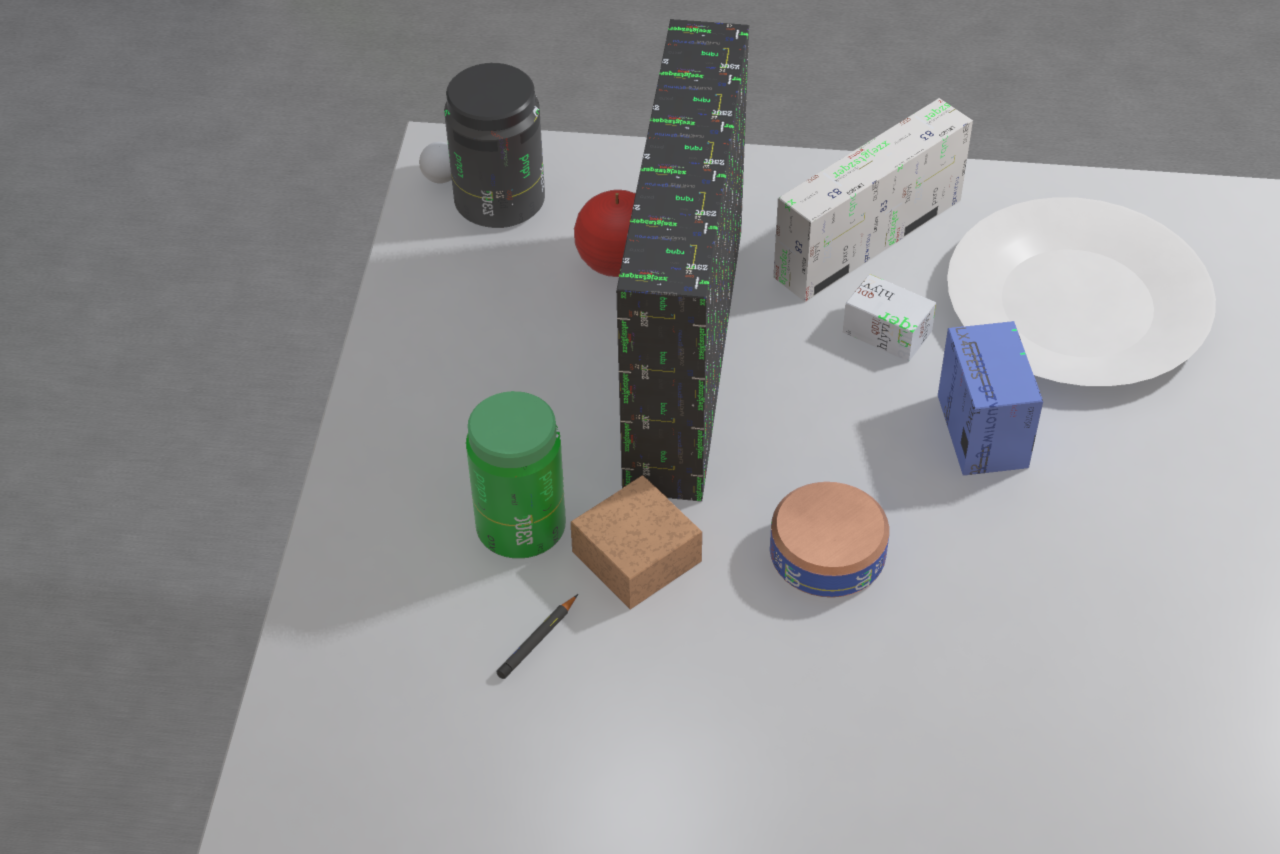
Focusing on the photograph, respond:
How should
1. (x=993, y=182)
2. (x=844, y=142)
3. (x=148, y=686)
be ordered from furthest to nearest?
(x=844, y=142) → (x=148, y=686) → (x=993, y=182)

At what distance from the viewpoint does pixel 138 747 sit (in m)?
2.101

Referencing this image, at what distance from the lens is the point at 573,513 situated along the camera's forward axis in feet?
4.851

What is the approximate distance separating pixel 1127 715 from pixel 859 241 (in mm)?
462

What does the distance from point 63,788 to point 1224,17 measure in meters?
1.926

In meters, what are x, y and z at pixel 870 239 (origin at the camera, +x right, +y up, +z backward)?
(0.189, 0.154, -1.629)

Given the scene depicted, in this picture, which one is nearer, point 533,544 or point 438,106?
point 533,544

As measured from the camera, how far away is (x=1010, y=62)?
9.265 feet

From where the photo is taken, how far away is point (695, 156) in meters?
1.411

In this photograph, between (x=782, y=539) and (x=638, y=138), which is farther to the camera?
(x=638, y=138)

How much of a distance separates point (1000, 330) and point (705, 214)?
0.869 ft

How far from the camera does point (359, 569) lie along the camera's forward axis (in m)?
1.447

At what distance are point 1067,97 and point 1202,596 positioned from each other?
148.2cm

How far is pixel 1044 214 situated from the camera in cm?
166.0

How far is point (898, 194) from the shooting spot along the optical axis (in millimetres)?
1617

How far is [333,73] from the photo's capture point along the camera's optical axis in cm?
282.5

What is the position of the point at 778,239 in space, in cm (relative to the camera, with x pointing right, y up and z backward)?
(11.2, 15.1, -160.0)
